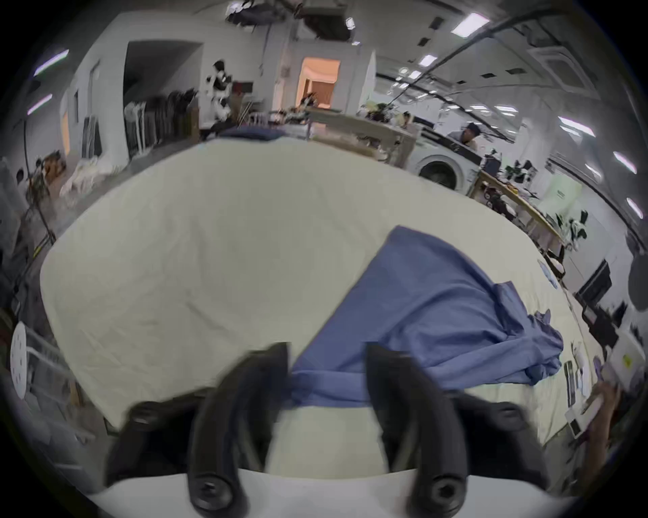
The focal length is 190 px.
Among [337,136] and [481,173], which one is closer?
[481,173]

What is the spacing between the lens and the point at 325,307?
0.778ft

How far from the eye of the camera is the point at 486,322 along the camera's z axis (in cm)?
27.1

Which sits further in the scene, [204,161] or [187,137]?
[187,137]

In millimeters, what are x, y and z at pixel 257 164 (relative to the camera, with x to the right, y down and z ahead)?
(-199, -283, 502)

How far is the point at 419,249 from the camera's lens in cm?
35.6

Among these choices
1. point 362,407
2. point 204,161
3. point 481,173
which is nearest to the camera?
point 362,407

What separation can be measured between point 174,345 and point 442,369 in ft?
1.064

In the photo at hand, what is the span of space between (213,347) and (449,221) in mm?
669

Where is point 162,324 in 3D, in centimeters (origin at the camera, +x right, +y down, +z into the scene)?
(-18.7, 7.5, 16.2)

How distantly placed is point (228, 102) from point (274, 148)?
3367 mm

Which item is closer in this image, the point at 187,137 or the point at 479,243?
the point at 479,243

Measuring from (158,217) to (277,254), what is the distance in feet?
0.839

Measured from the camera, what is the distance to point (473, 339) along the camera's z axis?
9.52 inches

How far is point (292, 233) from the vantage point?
31.8cm

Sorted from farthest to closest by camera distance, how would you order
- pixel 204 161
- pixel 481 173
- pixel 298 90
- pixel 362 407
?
1. pixel 298 90
2. pixel 481 173
3. pixel 204 161
4. pixel 362 407

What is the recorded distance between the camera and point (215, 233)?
0.277m

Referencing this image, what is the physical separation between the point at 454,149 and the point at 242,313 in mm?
1643

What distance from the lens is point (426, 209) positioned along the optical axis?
0.545 meters

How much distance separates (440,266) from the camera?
339 mm

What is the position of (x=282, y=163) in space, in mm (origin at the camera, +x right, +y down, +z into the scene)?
(-128, -296, 538)

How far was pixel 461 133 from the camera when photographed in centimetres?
170.4

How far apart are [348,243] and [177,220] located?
315 mm
